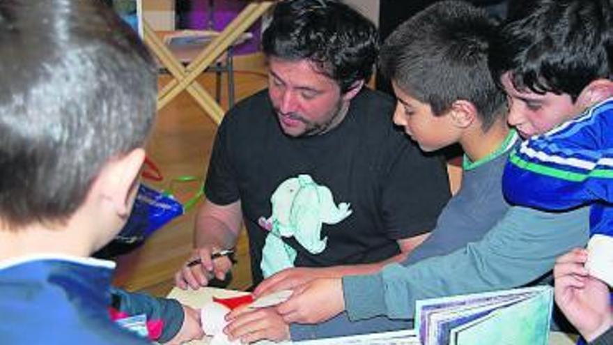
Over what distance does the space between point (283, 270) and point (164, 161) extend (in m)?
2.23

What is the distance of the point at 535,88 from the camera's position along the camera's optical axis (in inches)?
52.1

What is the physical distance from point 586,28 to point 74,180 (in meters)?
0.85

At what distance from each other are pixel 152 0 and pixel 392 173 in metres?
3.25

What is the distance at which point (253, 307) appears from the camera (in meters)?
1.37

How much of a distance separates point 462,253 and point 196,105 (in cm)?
351

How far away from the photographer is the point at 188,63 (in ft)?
12.2

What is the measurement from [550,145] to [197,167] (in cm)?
269

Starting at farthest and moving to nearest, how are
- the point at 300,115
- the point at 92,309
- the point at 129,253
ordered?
the point at 129,253 > the point at 300,115 > the point at 92,309

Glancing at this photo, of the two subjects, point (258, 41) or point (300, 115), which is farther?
point (258, 41)

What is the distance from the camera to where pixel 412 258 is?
1493mm

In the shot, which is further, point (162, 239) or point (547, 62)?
point (162, 239)

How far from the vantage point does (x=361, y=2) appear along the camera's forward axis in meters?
4.74

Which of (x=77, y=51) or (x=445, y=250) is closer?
(x=77, y=51)

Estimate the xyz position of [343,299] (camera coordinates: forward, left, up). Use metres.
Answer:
(1.37, -0.06, -0.19)

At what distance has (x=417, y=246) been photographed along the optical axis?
1606mm

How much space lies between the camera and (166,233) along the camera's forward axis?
310cm

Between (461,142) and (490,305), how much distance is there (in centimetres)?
45

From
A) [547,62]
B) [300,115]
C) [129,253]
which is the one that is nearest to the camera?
[547,62]

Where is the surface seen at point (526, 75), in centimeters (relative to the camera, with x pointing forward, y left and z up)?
(131, -32, 14)

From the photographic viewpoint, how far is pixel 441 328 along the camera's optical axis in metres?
1.10

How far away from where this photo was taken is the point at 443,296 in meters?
1.34

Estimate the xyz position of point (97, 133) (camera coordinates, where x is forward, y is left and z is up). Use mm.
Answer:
(741, 172, 32)
